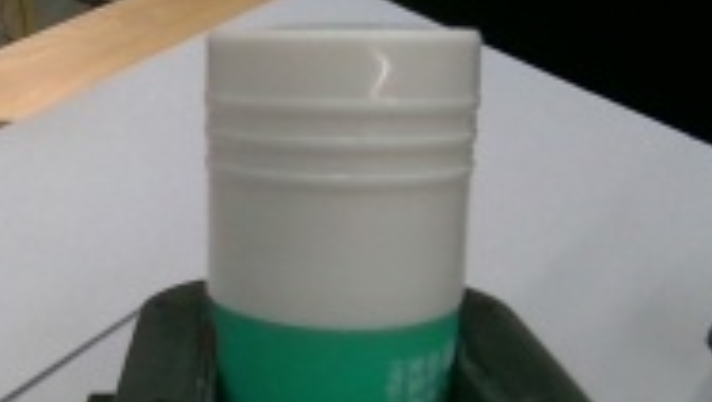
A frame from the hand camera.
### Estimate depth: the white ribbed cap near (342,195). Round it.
Roughly 8 cm

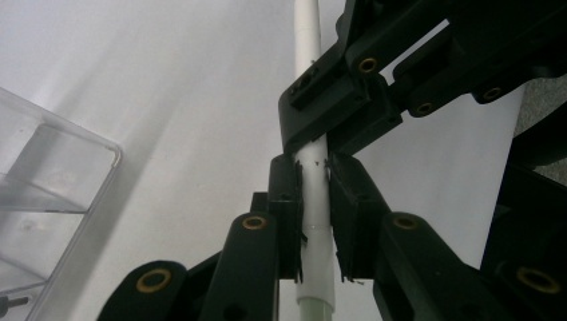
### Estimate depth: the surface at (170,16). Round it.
Roughly 20 cm

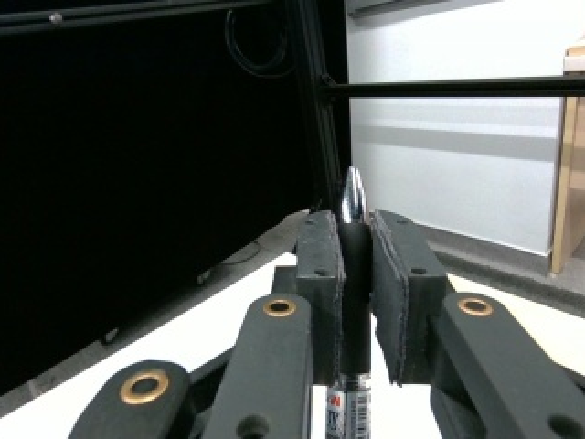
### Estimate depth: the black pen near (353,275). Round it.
Roughly 10 cm

